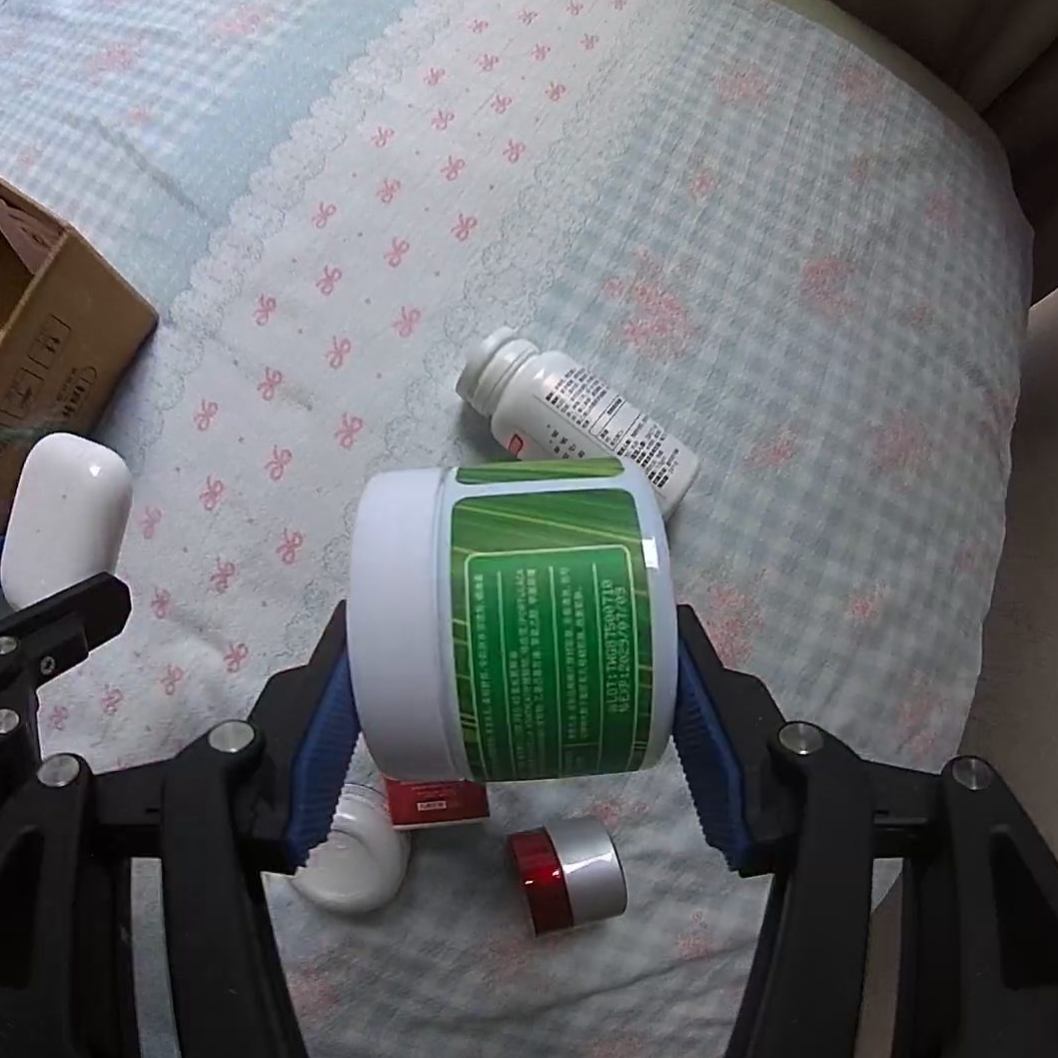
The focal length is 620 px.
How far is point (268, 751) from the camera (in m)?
0.07
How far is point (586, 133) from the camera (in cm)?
32.8
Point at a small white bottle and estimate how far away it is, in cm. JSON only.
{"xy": [356, 865], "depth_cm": 20.6}
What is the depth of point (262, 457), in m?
0.28
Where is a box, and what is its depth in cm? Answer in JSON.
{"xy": [41, 369], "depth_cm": 21.2}
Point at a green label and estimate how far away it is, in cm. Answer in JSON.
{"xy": [542, 620], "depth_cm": 9.5}
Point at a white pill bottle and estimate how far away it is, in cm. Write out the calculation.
Position in the image: (582, 419)
Opposite edges: (467, 360), (683, 496)
Apparent size = sqrt((683 - 467)^2 + (496 - 360)^2) = 255 px
Physical size: about 10.7 cm
Distance from the camera = focal length * physical size / apparent size = 620 * 10.7 / 255 = 26.0 cm
